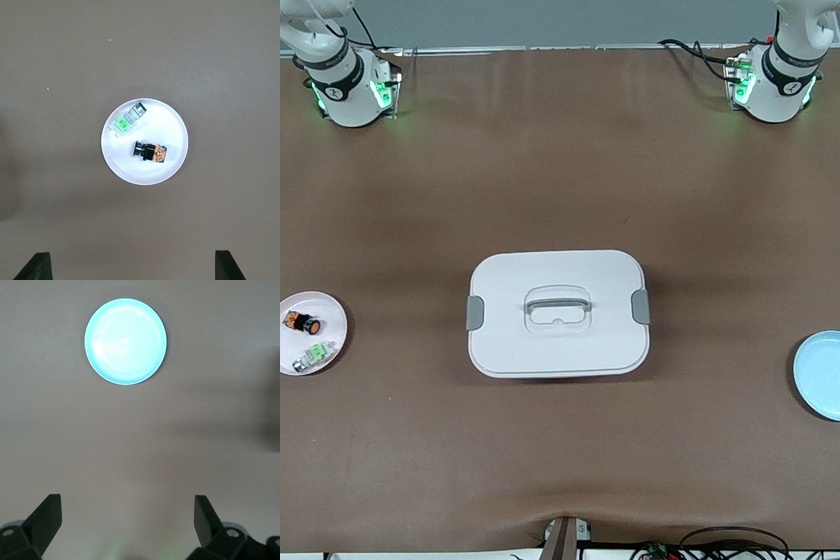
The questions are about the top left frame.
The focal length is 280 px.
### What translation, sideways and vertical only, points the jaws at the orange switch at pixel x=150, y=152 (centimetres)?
1.4 cm right, then 1.7 cm up

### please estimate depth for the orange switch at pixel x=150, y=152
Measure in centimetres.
approximately 58.4 cm

